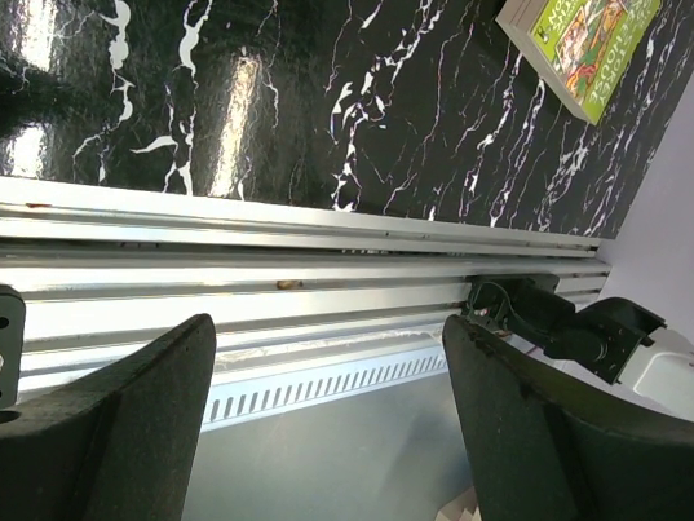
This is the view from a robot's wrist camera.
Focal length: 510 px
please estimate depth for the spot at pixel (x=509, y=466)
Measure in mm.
around 98 millimetres
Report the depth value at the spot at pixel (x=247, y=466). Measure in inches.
around 15.9 inches
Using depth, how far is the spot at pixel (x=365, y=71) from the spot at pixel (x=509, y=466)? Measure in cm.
around 27.9 centimetres
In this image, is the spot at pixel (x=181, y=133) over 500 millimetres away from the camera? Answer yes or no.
no
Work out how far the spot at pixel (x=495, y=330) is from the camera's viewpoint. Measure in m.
around 0.596 metres
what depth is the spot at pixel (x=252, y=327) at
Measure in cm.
around 34.9 centimetres
